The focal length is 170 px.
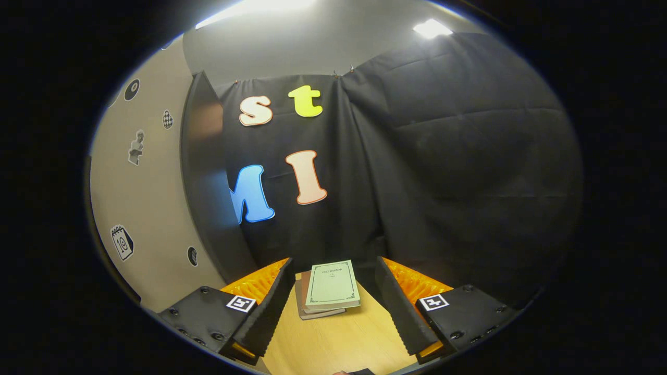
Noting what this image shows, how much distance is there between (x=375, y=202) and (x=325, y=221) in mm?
277

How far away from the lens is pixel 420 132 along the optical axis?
58.8 centimetres

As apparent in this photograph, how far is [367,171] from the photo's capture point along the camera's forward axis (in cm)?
81.4

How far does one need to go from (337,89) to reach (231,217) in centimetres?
91.2

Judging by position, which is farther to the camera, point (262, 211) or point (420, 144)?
point (262, 211)

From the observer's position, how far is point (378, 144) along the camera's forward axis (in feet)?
2.362

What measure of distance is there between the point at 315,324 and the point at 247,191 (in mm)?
712

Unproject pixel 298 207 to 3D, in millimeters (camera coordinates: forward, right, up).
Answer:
(849, -151, -21)

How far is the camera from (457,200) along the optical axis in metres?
0.588

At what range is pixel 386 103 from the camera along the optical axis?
2.015ft

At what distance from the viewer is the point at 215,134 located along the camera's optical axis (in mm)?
444

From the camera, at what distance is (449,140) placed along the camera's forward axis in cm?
53.0

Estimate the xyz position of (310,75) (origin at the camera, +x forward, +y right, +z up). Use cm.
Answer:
(73.6, -10.8, 85.3)

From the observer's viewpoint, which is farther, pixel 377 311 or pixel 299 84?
pixel 299 84

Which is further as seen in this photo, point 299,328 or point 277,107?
point 277,107

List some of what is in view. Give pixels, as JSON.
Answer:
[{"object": "wooden desk", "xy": [344, 338]}, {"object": "open cabinet door", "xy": [151, 208]}]

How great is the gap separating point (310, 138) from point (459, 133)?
2.289 ft

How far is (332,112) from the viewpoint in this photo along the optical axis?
80.1cm
